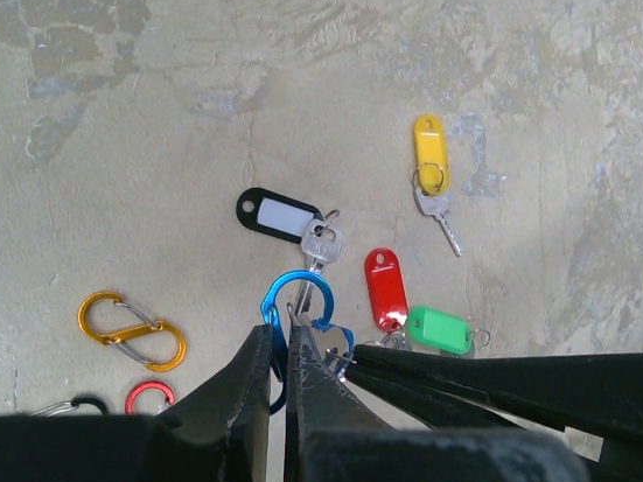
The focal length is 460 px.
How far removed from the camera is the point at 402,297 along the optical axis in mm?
265

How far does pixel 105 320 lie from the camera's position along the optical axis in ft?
0.666

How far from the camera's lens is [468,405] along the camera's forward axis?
0.109 m

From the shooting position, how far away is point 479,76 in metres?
0.300

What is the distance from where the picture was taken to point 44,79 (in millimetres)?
198

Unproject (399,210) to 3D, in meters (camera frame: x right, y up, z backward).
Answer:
(0.046, 0.018, -0.271)

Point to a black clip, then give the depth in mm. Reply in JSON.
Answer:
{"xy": [75, 403], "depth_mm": 193}

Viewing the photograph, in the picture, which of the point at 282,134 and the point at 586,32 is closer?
the point at 282,134

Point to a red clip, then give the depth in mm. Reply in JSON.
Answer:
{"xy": [148, 397], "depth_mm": 209}

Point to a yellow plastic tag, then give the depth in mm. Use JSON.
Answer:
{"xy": [430, 151], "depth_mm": 277}

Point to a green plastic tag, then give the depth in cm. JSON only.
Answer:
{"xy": [439, 329], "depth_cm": 27.3}

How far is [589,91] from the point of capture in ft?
1.126

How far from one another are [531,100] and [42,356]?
329mm

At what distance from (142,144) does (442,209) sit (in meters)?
0.175

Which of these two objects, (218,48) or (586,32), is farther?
(586,32)

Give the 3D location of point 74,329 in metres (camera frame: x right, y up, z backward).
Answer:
(-0.111, -0.040, -0.198)

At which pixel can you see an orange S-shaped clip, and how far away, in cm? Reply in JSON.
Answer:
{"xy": [130, 329], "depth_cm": 20.4}

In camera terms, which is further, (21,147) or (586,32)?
(586,32)

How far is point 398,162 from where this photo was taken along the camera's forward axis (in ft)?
0.891

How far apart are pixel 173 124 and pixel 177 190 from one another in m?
0.032

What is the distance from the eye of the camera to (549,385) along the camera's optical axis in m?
0.097

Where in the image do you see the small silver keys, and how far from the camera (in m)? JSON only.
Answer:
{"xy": [322, 242], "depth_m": 0.246}

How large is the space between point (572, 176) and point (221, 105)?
0.254 m
